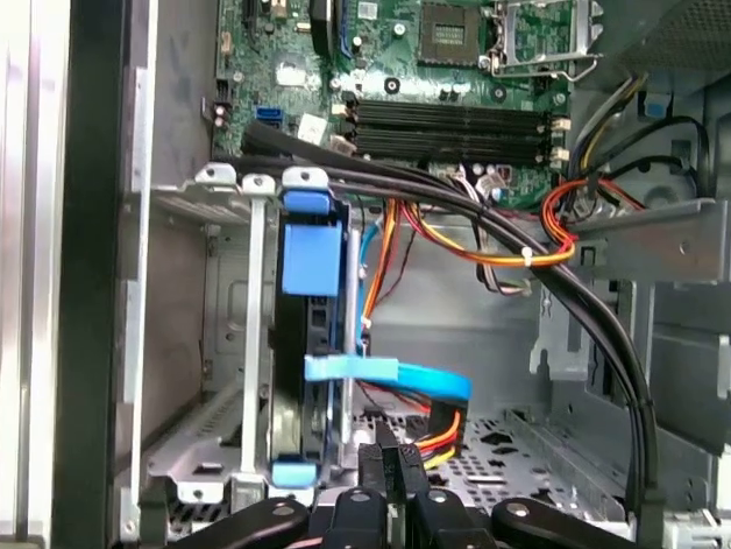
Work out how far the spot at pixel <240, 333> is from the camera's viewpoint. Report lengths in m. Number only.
0.328
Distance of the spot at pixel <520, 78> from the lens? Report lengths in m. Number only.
0.321
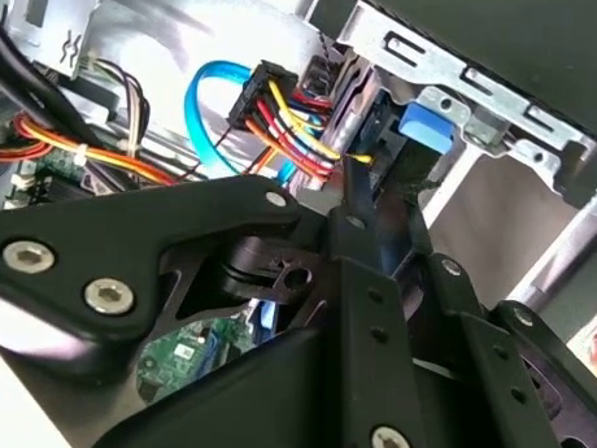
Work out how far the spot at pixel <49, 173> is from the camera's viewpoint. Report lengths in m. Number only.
0.328
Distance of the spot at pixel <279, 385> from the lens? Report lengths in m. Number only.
0.074
